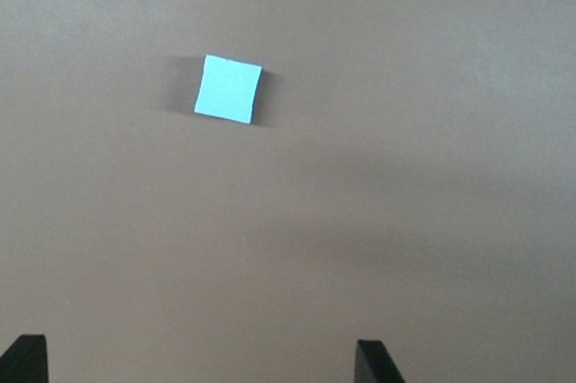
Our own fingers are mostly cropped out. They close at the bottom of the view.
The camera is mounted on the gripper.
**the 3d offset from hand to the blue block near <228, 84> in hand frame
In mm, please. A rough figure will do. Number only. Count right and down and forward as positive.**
3, -119, 389

